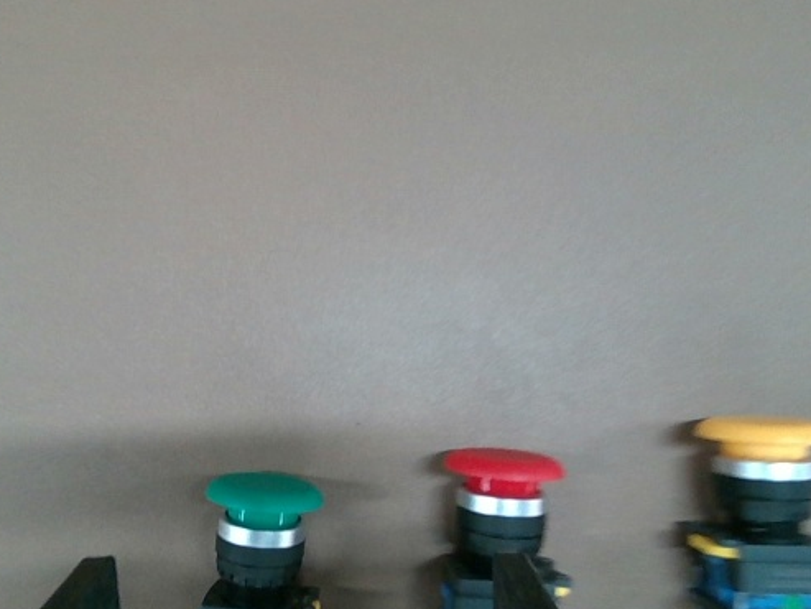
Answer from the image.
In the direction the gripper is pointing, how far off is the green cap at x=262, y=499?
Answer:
1.4 inches
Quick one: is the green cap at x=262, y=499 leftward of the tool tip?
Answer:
Yep
